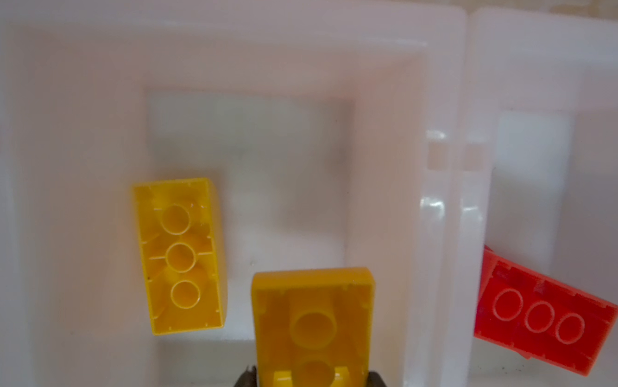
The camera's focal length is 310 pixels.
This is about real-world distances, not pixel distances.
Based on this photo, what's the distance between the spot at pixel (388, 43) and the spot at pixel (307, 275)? Approx. 0.060 m.
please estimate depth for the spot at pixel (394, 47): Approx. 0.082 m.
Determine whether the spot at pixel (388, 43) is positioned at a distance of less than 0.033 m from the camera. Nope.
